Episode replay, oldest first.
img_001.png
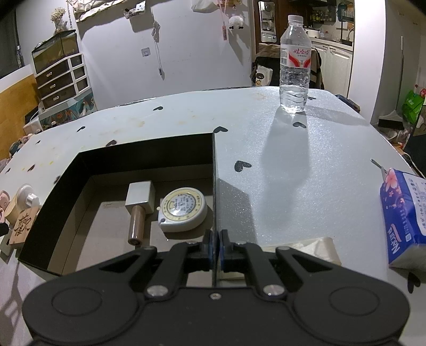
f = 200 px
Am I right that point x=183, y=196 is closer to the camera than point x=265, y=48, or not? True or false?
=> true
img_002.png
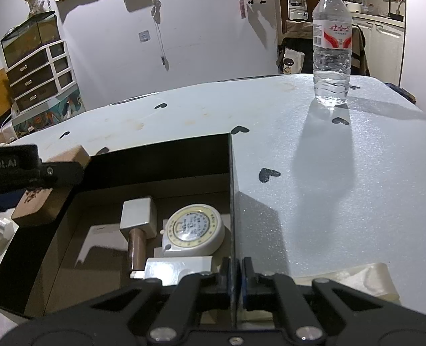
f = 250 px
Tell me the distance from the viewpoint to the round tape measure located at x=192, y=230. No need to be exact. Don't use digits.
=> twenty centimetres
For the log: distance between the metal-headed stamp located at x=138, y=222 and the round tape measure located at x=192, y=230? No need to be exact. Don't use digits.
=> five centimetres
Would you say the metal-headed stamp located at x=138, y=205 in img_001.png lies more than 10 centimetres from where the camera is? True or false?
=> true
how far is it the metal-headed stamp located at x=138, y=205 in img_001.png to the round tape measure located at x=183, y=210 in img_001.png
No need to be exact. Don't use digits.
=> six centimetres
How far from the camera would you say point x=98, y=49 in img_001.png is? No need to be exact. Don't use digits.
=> ninety-two centimetres
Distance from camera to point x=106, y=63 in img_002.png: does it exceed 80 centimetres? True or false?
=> true
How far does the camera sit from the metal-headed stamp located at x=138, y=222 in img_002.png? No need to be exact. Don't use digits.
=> twenty-two centimetres
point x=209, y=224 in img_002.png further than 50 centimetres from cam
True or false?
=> false
